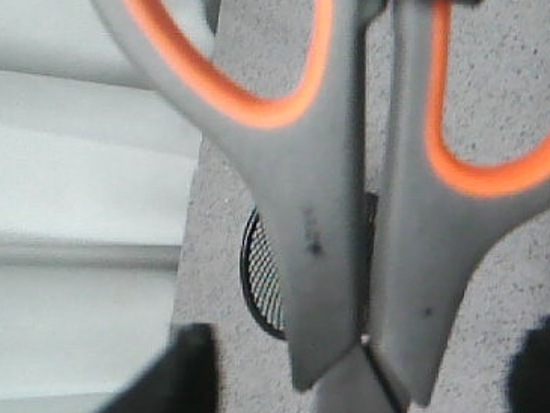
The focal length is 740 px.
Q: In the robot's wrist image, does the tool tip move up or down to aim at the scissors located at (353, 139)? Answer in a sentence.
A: Seen from the hand camera, aiming at the scissors located at (353, 139) calls for a shift up.
